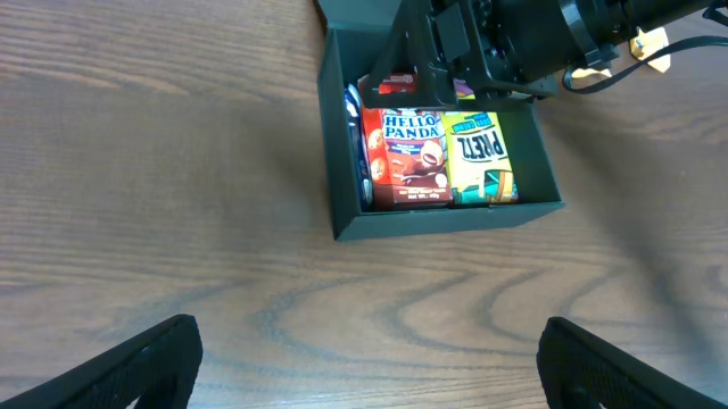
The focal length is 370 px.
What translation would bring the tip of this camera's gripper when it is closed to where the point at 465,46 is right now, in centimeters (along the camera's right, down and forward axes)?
(5.3, -11.8, 9.9)

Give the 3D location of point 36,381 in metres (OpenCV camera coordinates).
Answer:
(-0.236, 0.126, 0.262)

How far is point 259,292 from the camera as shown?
31.9 cm

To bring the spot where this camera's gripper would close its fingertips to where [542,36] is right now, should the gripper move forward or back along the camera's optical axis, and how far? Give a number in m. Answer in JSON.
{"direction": "forward", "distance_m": 0.094}

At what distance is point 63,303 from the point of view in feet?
0.92

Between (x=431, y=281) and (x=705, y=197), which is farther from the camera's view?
(x=705, y=197)

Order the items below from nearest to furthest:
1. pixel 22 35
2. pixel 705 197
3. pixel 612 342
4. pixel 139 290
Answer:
pixel 139 290 < pixel 22 35 < pixel 612 342 < pixel 705 197

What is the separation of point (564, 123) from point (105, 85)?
52.3 cm

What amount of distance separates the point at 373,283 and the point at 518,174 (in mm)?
190

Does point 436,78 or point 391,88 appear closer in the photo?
point 436,78

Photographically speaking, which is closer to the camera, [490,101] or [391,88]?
[490,101]

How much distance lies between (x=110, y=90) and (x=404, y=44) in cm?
28.6

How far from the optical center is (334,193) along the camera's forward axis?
1.140 ft

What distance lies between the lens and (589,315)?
39.7 centimetres

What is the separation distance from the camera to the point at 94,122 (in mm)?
329

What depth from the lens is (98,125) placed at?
32.9cm

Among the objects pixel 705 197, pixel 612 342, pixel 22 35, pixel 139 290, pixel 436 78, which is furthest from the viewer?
pixel 705 197

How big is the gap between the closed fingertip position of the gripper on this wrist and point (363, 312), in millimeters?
249

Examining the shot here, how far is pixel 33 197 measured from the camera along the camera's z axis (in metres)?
0.30

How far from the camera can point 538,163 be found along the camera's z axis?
365mm

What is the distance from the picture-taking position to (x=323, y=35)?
16.79 inches

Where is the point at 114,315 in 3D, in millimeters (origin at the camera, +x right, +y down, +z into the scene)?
(-198, 86, 286)

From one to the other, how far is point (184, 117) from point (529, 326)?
399mm

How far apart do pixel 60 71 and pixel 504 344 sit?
49.2 cm

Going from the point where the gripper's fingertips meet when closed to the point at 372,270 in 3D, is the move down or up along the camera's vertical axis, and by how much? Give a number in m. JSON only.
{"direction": "down", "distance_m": 0.029}

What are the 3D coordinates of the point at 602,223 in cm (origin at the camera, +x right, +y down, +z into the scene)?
(28.4, 2.2, 44.3)

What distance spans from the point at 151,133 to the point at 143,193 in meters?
0.06
